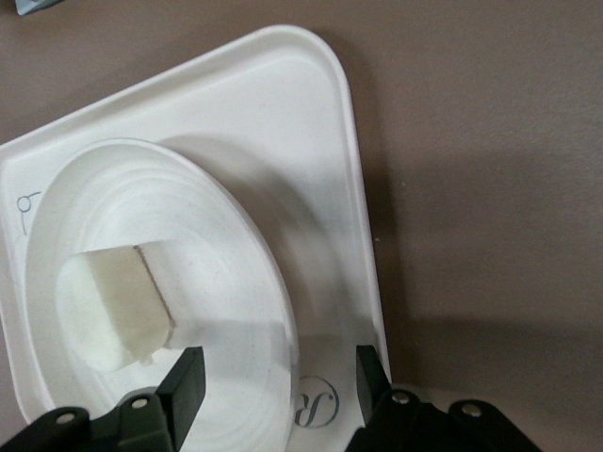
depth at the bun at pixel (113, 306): 17.4 centimetres
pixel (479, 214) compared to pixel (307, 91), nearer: pixel (479, 214)
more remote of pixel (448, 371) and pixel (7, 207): pixel (7, 207)
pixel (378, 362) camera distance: 13.7 centimetres
